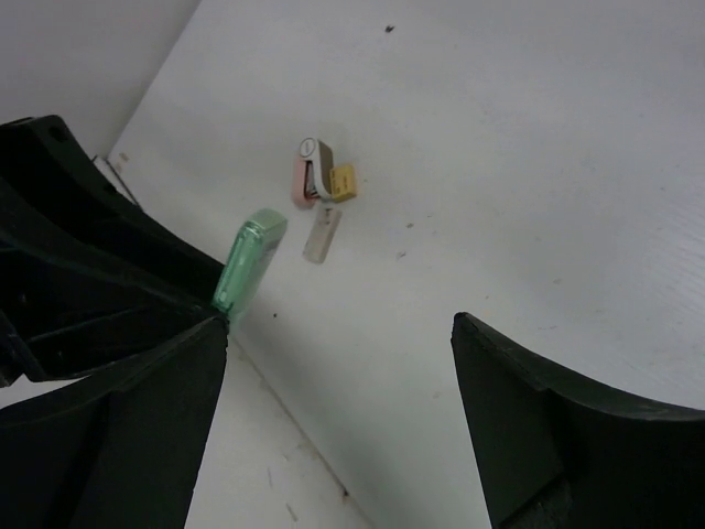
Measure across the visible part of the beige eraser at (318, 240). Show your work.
True size ≈ 5.7 cm
Edge pixels: (311, 262), (331, 207)
Size in the image = sqrt((331 - 311)^2 + (262 - 207)^2) = 59 px
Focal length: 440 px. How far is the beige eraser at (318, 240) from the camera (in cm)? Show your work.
Depth = focal length * true size / size in the image = 440 * 5.7 / 59 = 42.5 cm
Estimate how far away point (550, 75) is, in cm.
34.3
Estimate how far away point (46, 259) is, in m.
0.162
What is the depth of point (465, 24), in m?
0.396
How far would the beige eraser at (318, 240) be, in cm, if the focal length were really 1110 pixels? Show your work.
Depth = focal length * true size / size in the image = 1110 * 5.7 / 59 = 107.2 cm
